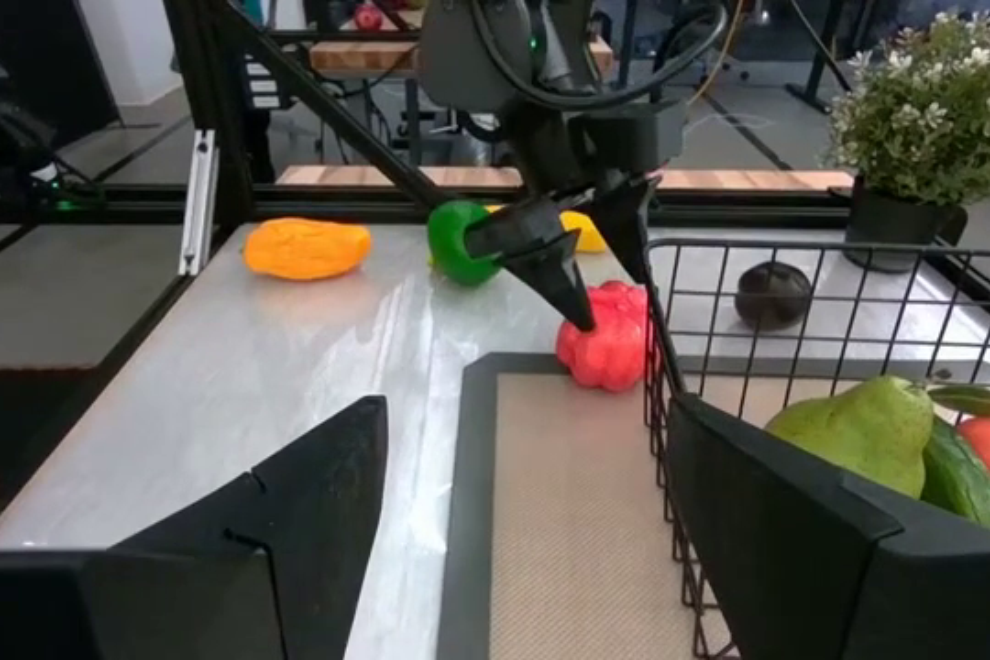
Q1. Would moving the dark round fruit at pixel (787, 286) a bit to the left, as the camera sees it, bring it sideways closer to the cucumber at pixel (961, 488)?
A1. No

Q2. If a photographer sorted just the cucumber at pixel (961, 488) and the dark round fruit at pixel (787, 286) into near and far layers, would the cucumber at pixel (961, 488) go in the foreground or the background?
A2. The foreground

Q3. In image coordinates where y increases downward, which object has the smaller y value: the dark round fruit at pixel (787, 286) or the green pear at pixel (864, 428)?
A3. The dark round fruit

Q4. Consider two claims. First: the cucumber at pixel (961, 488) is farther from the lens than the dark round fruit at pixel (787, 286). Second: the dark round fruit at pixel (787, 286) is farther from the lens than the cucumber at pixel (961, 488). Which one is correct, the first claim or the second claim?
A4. The second claim

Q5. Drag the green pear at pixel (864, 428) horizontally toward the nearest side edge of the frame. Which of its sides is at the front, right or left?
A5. Right

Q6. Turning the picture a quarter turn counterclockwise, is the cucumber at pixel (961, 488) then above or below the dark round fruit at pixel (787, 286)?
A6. Above

